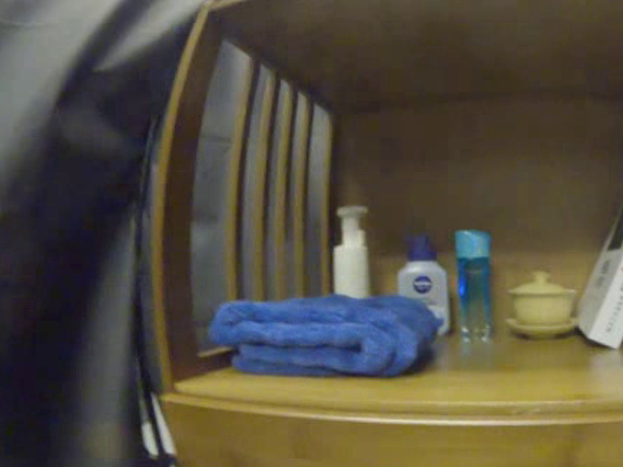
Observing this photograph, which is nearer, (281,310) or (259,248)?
(281,310)

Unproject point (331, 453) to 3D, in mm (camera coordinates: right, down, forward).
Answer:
(2, 159, 277)

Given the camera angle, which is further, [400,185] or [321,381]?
[400,185]

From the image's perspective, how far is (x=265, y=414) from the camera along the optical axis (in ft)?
0.986

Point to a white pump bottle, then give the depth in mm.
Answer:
(351, 254), 597 mm

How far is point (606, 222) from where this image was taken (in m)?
0.537

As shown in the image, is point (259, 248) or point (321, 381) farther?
point (259, 248)

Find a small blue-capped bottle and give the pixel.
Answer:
[423,282]

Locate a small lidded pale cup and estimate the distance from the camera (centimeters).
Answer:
[542, 302], 45.7 centimeters

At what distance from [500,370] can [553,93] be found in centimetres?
46.1

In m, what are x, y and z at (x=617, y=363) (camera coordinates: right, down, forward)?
(0.243, 0.120, 0.306)

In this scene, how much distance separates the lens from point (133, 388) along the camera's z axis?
29.57 inches

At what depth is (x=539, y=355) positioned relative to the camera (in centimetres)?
36.9

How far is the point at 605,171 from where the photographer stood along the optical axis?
1.796 feet

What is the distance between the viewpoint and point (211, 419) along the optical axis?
32.0 cm

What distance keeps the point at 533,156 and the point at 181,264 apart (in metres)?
0.482

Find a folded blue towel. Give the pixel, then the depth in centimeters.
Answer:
[328,334], 35.7 centimeters

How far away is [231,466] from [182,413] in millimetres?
58

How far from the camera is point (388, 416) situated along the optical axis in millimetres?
271

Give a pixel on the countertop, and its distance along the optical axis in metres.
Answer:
[532,384], 0.283 metres

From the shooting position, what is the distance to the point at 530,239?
1.902 ft

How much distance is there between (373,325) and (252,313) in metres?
0.112
